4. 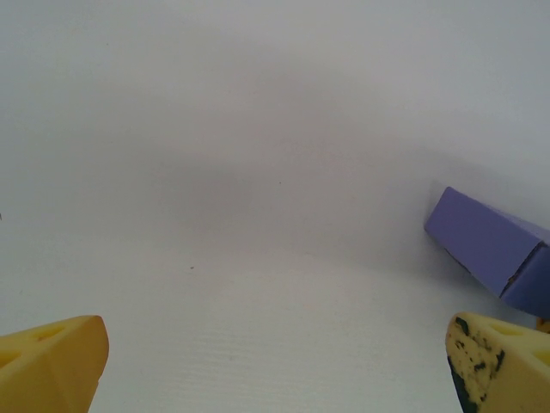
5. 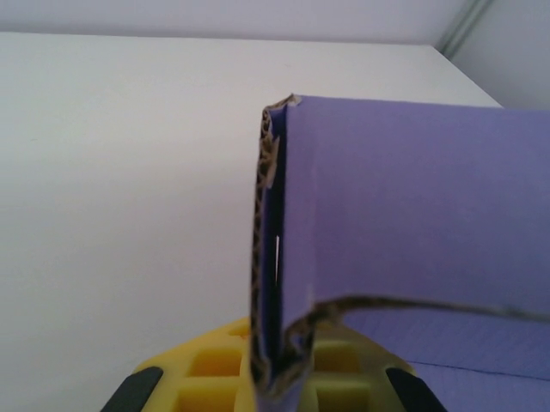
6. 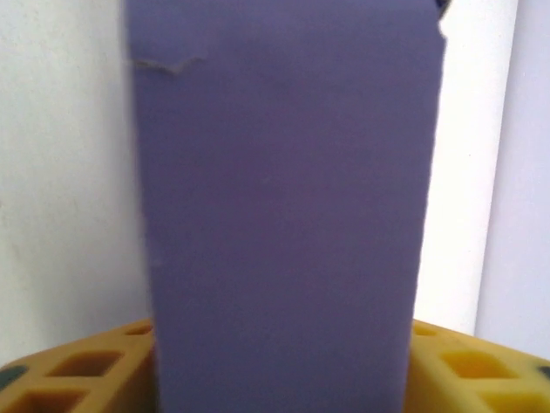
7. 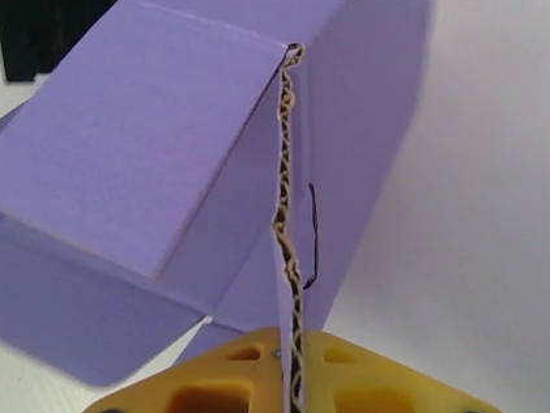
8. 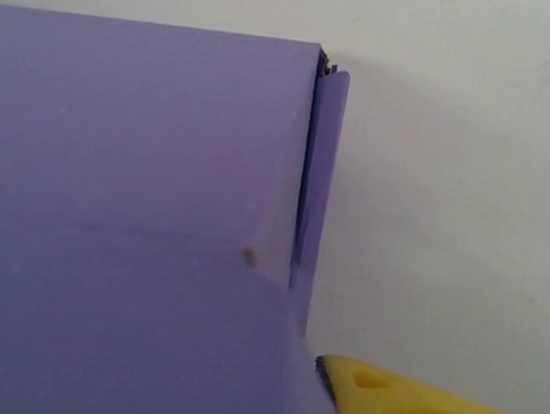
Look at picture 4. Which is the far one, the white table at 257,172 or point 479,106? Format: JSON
{"value": "point 479,106"}
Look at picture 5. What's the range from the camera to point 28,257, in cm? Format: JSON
{"value_cm": 22.7}
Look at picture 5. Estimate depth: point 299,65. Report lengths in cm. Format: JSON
{"value_cm": 48.6}
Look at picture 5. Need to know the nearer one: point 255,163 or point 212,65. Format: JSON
{"value": "point 255,163"}
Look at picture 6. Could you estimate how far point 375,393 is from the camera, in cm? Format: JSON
{"value_cm": 6.4}
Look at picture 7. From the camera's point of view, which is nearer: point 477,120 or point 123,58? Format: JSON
{"value": "point 123,58"}
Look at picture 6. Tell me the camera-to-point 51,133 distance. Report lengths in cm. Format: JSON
{"value_cm": 10.6}
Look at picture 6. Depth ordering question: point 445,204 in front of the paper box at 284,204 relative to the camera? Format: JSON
{"value": false}
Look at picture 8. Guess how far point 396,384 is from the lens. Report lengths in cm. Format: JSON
{"value_cm": 8.0}
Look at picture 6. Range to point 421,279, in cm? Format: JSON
{"value_cm": 34.6}
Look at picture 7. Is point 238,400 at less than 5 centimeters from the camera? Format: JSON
{"value": false}
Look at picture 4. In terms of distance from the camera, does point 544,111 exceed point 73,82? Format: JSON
{"value": true}
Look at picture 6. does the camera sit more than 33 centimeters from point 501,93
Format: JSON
{"value": true}
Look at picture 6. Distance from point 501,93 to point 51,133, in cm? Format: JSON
{"value_cm": 47.8}
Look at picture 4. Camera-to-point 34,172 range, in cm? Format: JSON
{"value_cm": 22.4}
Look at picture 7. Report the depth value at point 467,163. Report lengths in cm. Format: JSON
{"value_cm": 29.2}
